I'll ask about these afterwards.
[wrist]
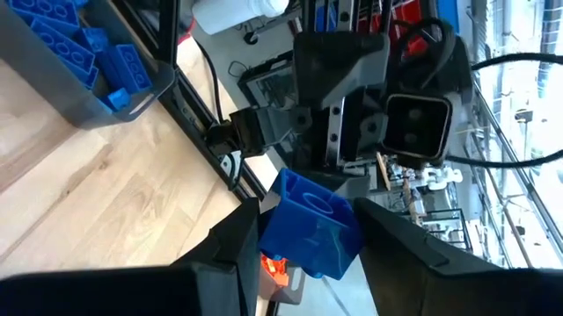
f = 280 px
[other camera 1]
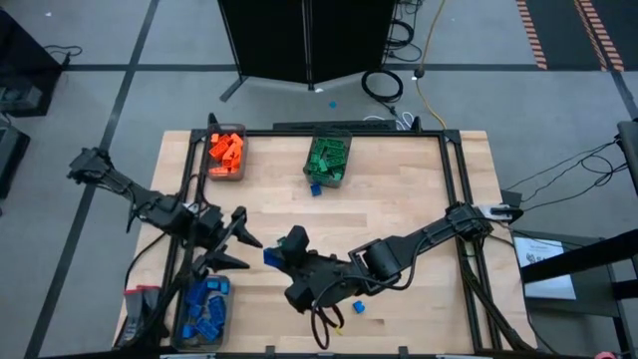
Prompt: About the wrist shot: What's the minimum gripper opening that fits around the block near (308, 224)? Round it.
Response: About 0.03 m

